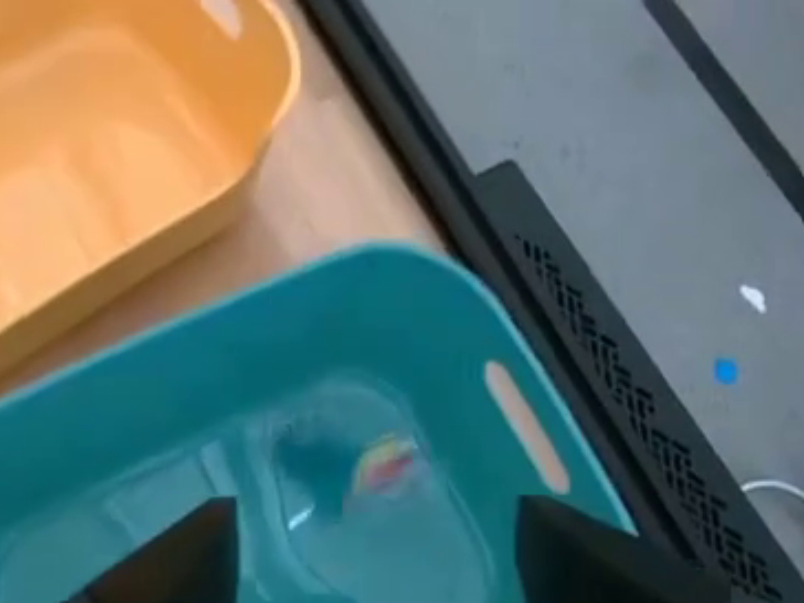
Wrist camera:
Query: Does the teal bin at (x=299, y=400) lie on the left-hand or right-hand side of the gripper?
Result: left
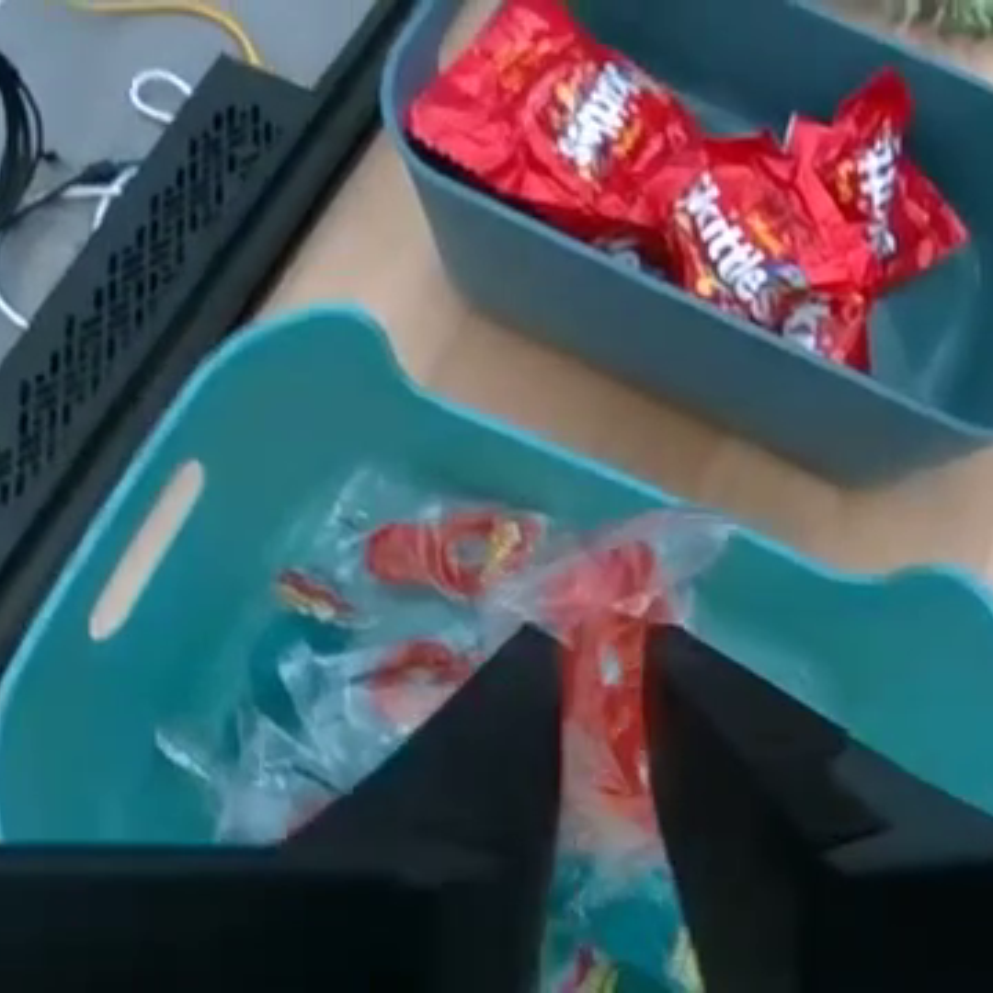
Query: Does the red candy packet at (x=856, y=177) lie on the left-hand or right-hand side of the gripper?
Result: right
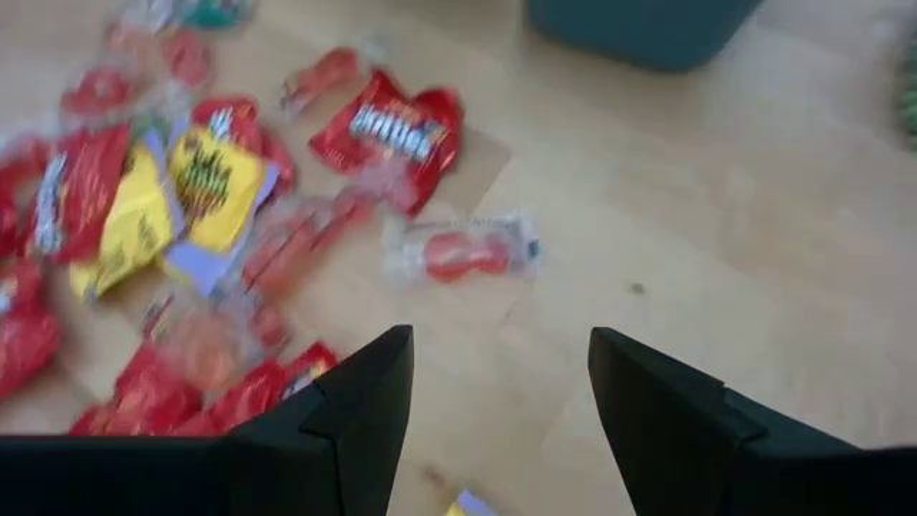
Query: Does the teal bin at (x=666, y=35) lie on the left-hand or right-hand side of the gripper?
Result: right
